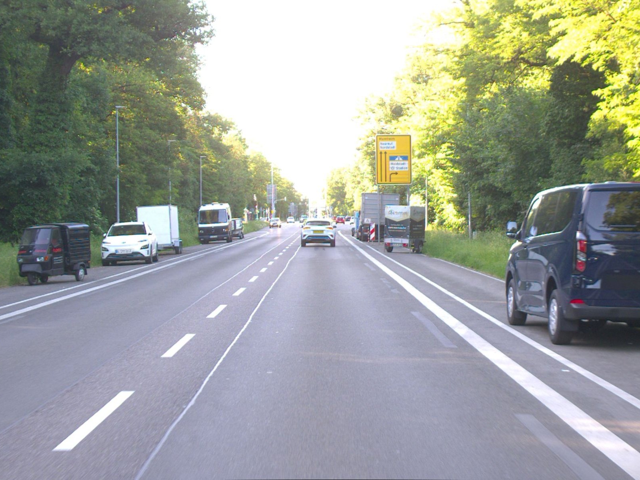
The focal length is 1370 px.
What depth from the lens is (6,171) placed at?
6583cm

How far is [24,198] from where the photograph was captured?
2521 inches

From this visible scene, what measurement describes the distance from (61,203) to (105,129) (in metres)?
14.8

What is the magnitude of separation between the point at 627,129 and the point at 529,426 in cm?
3691

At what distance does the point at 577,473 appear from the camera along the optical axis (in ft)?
27.4

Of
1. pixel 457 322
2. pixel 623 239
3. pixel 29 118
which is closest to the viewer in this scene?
pixel 623 239

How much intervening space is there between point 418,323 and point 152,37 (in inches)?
1635

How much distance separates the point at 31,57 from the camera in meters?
72.5

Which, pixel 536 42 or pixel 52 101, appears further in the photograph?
pixel 52 101

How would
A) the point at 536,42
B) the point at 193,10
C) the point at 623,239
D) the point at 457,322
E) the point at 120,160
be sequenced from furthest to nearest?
the point at 120,160 > the point at 193,10 > the point at 536,42 > the point at 457,322 > the point at 623,239

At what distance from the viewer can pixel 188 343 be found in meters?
16.8

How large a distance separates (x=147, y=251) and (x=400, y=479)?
4187cm

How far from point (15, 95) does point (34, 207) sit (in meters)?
6.25

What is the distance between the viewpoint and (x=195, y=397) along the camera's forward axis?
38.6 ft

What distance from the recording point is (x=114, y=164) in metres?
78.6

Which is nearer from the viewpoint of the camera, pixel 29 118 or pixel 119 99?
pixel 29 118

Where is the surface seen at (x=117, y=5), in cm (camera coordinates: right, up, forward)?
(-855, 981, 5783)

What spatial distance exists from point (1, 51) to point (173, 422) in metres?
57.0

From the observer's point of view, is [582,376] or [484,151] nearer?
[582,376]

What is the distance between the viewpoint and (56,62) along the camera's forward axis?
71830 mm

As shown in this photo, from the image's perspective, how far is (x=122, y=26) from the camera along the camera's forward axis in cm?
5793

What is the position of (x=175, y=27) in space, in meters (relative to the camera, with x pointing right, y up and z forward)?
(-6.37, 9.31, 60.52)

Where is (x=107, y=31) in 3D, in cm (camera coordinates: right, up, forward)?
(-898, 873, 5783)
